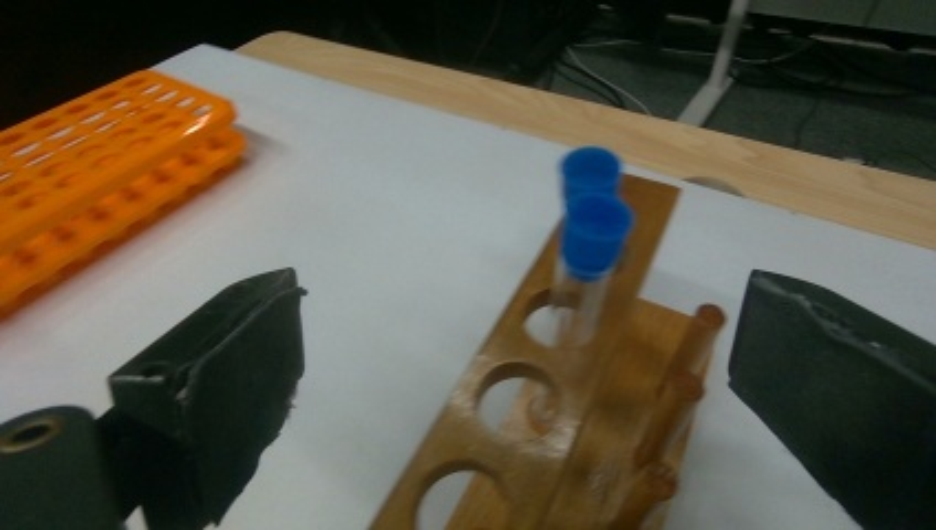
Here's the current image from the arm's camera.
What's the minimum gripper opening that fits around the blue cap at pixel x=599, y=215? (in centimeters) Leave out the unit.
Answer: 1.4
Estimate the physical length of the blue cap at pixel x=599, y=215 from the picture. (in centimeters) Leave out the unit.
Answer: 2.1
